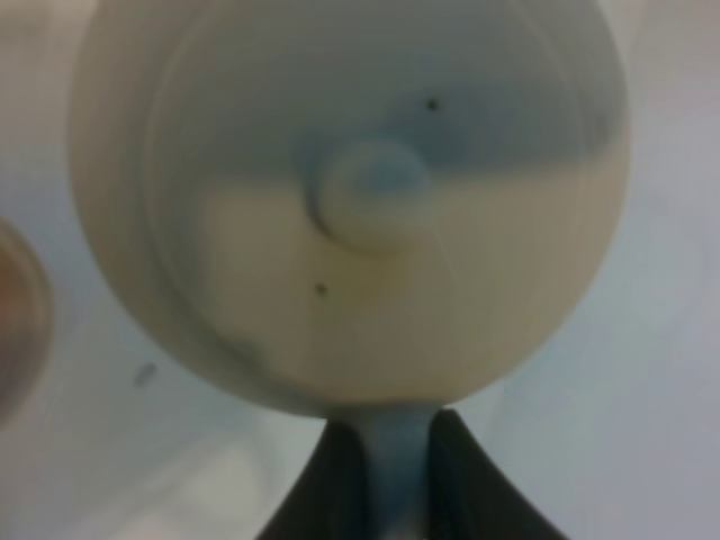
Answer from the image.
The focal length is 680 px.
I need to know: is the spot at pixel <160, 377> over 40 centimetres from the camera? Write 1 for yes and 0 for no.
0
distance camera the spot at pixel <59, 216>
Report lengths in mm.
169 millimetres
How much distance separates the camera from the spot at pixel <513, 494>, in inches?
3.5 inches
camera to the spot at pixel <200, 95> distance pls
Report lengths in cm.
14.3 centimetres
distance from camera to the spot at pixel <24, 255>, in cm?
16.6 centimetres
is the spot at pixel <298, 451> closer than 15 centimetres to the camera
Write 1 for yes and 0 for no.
0
